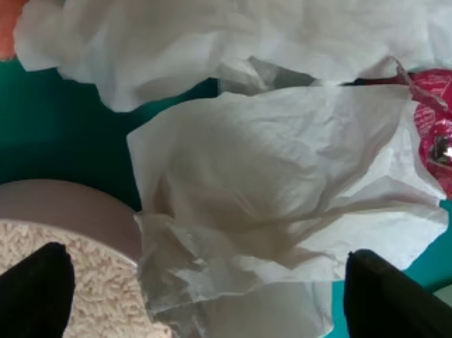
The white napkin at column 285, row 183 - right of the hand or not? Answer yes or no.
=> Yes.
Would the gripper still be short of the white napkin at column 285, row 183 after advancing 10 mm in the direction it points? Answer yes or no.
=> Yes.
